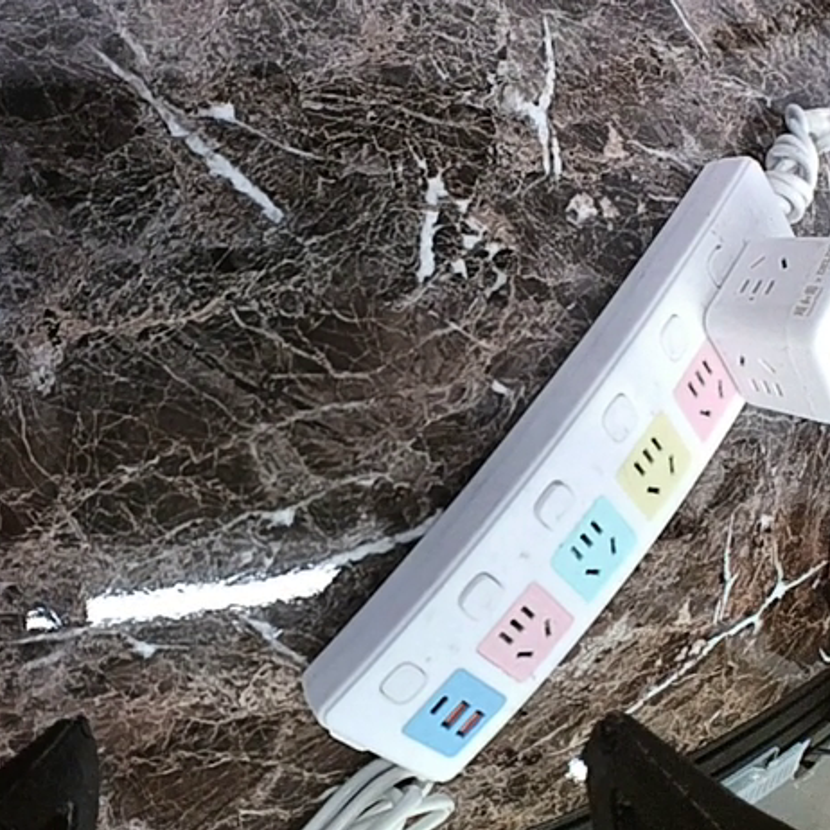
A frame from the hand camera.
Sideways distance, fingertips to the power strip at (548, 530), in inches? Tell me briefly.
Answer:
I'd say 2.9 inches to the right.
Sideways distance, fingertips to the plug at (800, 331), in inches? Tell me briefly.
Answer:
I'd say 6.2 inches to the right.
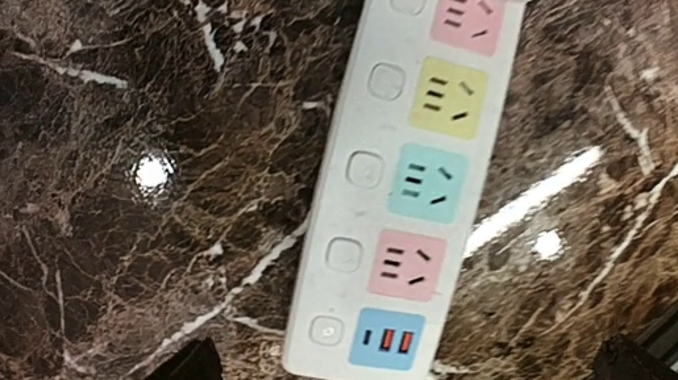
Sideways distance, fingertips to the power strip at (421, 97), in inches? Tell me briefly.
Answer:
I'd say 0.2 inches to the right.
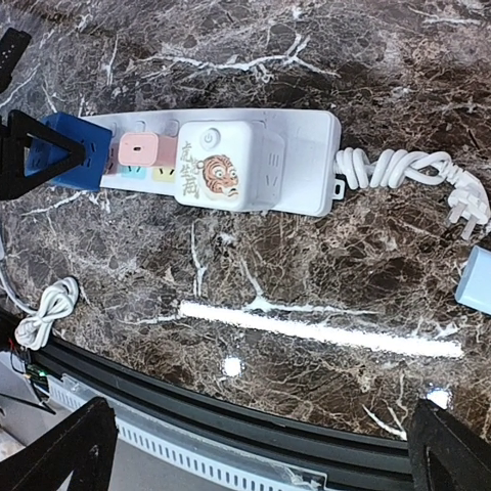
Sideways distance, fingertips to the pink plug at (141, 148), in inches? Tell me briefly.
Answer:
I'd say 3.8 inches to the left.
